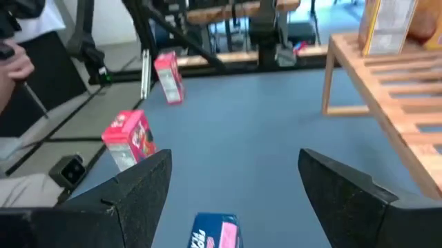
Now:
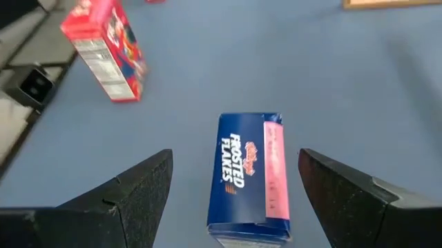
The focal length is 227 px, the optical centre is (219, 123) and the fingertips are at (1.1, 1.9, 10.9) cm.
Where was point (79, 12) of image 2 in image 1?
[115, 124]
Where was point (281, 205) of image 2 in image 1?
out of view
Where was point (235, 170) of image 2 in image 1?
out of view
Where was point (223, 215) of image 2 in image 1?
out of view
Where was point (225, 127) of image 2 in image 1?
[197, 224]
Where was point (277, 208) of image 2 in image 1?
out of view
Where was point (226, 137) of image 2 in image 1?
[196, 232]
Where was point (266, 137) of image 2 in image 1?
[222, 234]
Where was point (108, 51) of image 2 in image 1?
[130, 151]
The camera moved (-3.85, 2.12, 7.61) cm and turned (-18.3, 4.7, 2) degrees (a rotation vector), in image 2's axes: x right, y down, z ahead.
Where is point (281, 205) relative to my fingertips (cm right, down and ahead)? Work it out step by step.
Match in image 1: out of view, so can't triangulate
Depth by eye ≈ 11.3 cm
Right of the camera = (x - centre x) * depth / focal length = (281 - 219) * 11.3 / 227 = 3.1 cm
Down from the camera = (y - centre y) * depth / focal length = (205 - 123) * 11.3 / 227 = 4.1 cm
From the fingertips = (right, down, depth) - fingertips = (3.1, 4.1, 11.3) - (1.1, 1.9, 10.9) = (2.0, 2.2, 0.4) cm
Is that point where the fingertips would close? no
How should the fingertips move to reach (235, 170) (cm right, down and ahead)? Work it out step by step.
Match in image 1: out of view, so can't triangulate
Depth by eye ≈ 12.3 cm
Right of the camera = (x - centre x) * depth / focal length = (235 - 219) * 12.3 / 227 = 0.9 cm
Down from the camera = (y - centre y) * depth / focal length = (170 - 123) * 12.3 / 227 = 2.5 cm
From the fingertips = (right, down, depth) - fingertips = (0.9, 2.5, 12.3) - (1.1, 1.9, 10.9) = (-0.2, 0.6, 1.4) cm
Is that point where the fingertips would close? maybe
